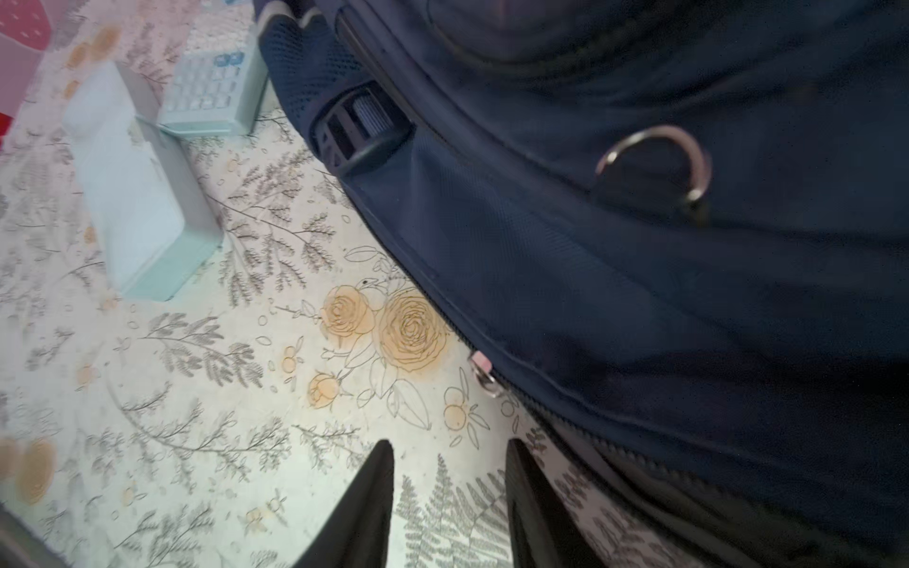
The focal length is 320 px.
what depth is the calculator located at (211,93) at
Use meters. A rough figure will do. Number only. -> 0.22
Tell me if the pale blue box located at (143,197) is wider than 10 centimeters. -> no
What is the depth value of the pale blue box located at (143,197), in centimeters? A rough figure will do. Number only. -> 20
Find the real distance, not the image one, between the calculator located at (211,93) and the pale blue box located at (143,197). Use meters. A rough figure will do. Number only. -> 0.08
